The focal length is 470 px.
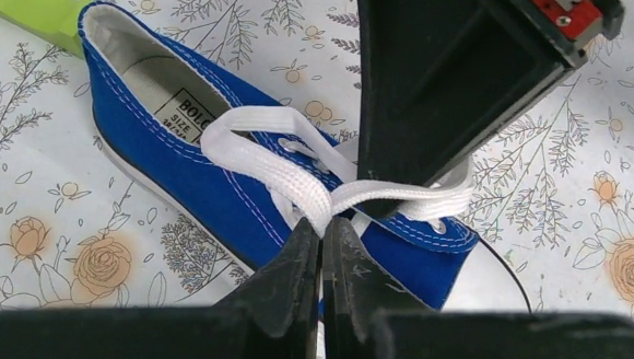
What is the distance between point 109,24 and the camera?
20.2cm

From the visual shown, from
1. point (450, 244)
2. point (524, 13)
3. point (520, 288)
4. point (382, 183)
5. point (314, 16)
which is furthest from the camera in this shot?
point (314, 16)

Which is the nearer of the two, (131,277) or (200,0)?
(131,277)

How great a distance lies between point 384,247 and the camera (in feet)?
0.715

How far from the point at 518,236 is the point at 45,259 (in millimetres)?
260

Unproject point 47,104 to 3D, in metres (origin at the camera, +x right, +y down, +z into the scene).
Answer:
(-0.146, -0.041, 0.258)

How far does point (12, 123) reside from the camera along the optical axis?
0.253 meters

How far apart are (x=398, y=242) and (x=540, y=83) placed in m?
0.116

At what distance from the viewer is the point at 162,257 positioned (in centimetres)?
24.7

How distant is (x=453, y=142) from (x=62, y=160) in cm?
20.8

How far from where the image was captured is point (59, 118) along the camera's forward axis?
257mm

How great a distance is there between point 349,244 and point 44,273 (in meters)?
0.190

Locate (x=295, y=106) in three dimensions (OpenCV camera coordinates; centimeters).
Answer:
(-1.2, -4.3, 27.9)

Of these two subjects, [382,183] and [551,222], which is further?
[551,222]

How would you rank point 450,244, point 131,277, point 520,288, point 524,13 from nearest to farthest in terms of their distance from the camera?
point 524,13 → point 450,244 → point 131,277 → point 520,288

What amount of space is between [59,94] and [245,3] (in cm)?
11.9

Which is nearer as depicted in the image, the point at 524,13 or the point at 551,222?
the point at 524,13

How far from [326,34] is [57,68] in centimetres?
15.6

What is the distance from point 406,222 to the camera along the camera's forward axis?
21.2cm

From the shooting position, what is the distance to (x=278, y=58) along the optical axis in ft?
0.935

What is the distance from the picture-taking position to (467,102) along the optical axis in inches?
5.30

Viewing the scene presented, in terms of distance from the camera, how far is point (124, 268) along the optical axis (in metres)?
0.243

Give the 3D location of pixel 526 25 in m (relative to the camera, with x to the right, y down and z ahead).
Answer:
(0.052, -0.038, 0.114)
